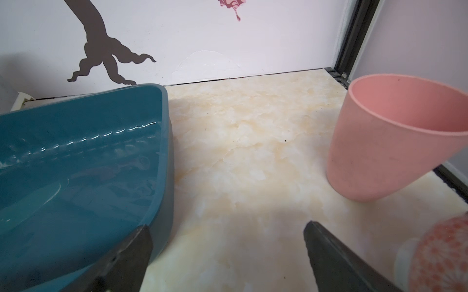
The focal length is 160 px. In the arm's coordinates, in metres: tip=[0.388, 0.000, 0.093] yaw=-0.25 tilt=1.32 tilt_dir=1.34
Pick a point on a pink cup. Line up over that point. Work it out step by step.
Pink cup: at (402, 127)
Going straight down, the gripper lands at: (237, 274)
Error right in the picture ≈ 0.119 m
Error up in the picture ≈ 0.050 m
Picture right, in the arm's axes = (cos(yaw), sin(yaw)) = (cos(-0.25), sin(-0.25)) = (0.969, -0.247)
Picture up, in the arm's axes = (-sin(yaw), cos(yaw)) = (0.247, 0.969)
Move = error right × picture right + error up × picture up = 0.119 × (0.969, -0.247) + 0.050 × (0.247, 0.969) = (0.128, 0.019) m
New position = tip + move = (0.388, 0.000) + (0.128, 0.019) = (0.516, 0.019) m
Distance to move = √(0.128² + 0.019²) = 0.129 m
Already lined up (within 0.02 m)? 0.129 ≥ 0.02, so no
